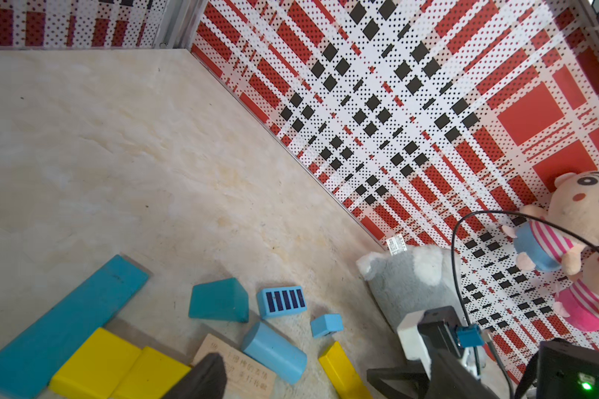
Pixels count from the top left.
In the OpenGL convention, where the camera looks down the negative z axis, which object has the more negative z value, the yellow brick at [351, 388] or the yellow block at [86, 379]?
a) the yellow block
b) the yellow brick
b) the yellow brick
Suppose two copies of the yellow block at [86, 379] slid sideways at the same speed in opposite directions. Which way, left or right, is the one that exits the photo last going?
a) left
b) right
b) right
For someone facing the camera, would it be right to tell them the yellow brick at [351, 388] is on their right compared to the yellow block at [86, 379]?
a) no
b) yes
a) no
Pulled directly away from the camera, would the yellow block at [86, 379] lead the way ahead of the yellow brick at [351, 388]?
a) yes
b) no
b) no
